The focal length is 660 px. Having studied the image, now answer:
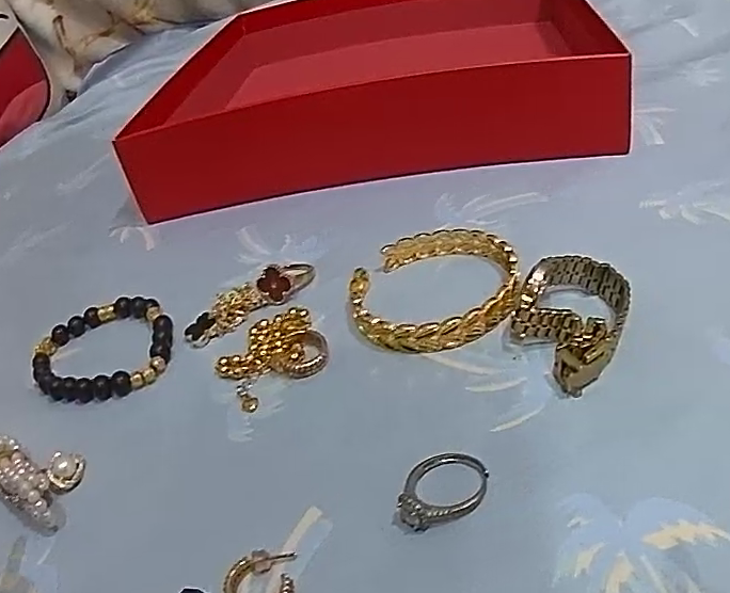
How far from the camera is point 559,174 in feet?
0.915

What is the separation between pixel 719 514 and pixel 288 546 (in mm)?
107

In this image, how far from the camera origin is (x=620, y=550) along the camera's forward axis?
133 mm

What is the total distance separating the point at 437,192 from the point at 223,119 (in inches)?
4.05

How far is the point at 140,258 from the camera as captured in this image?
0.990 feet

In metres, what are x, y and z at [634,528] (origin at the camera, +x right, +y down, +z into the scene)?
(0.062, 0.053, 0.137)

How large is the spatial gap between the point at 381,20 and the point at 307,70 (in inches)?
2.79

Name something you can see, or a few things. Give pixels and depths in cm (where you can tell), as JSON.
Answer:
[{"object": "dark bead bracelet", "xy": [105, 348]}, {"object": "gold watch", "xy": [580, 321], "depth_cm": 18.5}, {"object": "gold bangle", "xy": [435, 289]}, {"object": "silver ring", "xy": [441, 492]}, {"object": "empty red box", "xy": [382, 124], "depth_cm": 28.8}, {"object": "pearl bracelet", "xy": [25, 481]}]

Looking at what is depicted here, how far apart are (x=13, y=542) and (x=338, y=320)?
0.133 metres

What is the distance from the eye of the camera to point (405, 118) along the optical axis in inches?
11.25

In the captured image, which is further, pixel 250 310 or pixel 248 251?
pixel 248 251

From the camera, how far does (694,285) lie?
20.1 cm

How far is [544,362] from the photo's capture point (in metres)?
0.188

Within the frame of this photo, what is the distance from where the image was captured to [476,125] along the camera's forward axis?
285mm

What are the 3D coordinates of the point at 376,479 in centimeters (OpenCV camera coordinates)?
(0.2, 4.7, 16.8)

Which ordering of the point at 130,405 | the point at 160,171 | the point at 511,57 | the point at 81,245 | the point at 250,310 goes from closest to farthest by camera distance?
the point at 130,405, the point at 250,310, the point at 160,171, the point at 81,245, the point at 511,57

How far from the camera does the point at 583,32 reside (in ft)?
1.155

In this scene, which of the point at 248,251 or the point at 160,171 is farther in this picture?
the point at 160,171
